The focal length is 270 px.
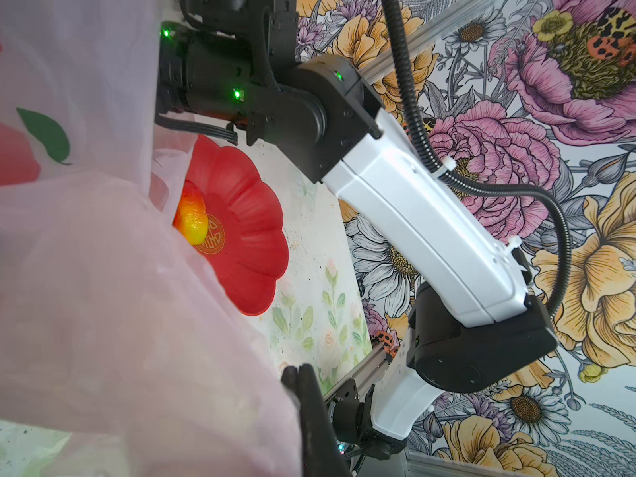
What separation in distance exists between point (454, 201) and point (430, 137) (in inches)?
23.52

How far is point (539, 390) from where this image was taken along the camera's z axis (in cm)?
63.0

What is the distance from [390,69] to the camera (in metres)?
0.781

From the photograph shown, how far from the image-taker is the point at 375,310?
82.2cm

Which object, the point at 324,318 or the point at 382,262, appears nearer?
the point at 324,318

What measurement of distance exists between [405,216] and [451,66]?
694 millimetres

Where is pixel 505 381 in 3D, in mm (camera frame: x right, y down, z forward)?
(429, 306, 660)

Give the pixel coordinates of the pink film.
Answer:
(51,289)

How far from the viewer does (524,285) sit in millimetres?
244

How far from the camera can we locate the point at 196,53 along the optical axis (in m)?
0.176

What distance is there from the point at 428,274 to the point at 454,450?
28.37 inches

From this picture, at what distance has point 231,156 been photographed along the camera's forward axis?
0.411m

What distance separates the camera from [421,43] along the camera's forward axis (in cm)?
72.9

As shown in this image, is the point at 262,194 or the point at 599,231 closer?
the point at 262,194

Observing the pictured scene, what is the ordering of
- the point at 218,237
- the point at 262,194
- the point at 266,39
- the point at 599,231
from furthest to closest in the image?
the point at 599,231 > the point at 262,194 > the point at 218,237 > the point at 266,39

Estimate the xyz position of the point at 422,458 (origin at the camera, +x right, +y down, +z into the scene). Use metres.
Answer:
(0.274, 0.546, 0.752)

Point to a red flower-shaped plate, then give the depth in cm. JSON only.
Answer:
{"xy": [249, 231], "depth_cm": 46.5}

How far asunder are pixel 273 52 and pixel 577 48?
2.431ft

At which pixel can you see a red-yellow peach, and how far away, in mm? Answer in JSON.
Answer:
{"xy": [192, 219], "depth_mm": 336}

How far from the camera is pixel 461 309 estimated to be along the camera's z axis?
9.68 inches
